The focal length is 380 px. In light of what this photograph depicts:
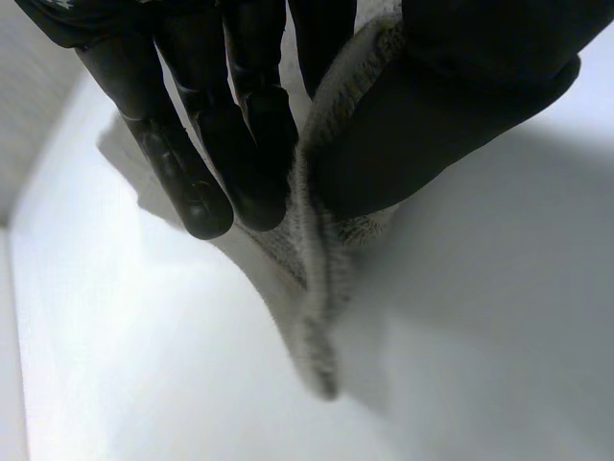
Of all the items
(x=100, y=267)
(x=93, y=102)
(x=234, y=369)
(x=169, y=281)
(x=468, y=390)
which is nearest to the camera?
(x=468, y=390)

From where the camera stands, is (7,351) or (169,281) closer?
(169,281)

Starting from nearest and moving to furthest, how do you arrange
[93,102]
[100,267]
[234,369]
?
1. [234,369]
2. [100,267]
3. [93,102]

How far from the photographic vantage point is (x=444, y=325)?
6.36 inches

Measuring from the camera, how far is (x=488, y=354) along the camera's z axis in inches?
5.88

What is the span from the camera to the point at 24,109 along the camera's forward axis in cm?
55.5

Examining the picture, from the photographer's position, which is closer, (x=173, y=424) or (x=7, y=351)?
(x=173, y=424)

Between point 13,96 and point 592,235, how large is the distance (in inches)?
27.46

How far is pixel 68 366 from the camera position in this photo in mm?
332

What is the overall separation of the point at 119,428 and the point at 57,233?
0.950ft

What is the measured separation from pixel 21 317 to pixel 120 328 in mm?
220

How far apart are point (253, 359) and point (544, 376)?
0.141 metres

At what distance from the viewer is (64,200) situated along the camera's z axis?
0.474 metres

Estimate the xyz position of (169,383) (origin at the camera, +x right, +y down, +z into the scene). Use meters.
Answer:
(-0.091, 0.098, 0.246)

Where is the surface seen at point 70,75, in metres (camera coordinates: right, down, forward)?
(-0.362, -0.241, 0.568)

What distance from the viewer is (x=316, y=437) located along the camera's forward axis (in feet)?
0.586

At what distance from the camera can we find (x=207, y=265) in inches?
10.28

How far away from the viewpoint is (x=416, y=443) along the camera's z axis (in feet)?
0.506

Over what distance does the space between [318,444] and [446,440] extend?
6.0cm

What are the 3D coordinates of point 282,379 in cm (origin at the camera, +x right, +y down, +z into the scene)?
(-1.3, 7.7, 19.8)

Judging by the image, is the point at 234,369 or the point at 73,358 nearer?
the point at 234,369

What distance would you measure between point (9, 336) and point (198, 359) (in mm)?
319

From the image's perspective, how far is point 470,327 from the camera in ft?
0.511
